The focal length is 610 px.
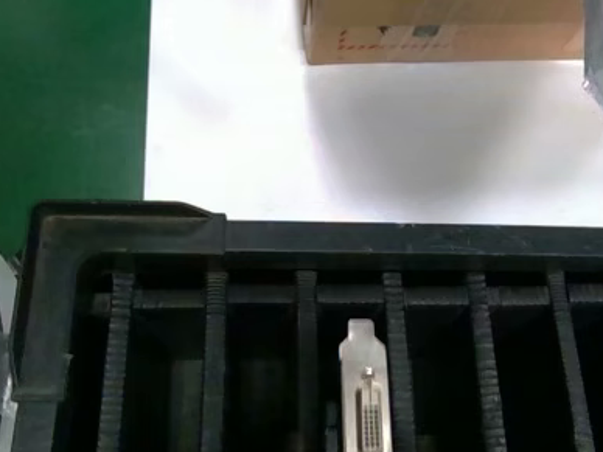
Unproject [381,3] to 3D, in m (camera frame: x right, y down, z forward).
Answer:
(0.054, -0.149, 0.405)

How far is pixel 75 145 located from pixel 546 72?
0.997 meters

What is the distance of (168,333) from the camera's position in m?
0.274

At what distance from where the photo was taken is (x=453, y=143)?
45.0cm

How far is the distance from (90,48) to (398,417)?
1.277 metres

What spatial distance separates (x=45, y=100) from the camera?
50.12 inches

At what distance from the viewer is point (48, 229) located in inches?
9.04

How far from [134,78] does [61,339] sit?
1.170 m

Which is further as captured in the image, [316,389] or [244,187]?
[244,187]

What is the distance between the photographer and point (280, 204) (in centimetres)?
42.6

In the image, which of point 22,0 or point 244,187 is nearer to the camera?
point 244,187

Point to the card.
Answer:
(361, 410)

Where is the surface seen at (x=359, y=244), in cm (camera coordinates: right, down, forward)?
(2.4, 0.8, 25.1)

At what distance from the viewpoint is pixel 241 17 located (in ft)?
1.587

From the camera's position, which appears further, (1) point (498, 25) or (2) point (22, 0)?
(2) point (22, 0)

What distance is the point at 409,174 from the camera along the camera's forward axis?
17.27 inches

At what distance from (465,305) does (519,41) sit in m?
0.276

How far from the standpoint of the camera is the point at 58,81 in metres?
1.291
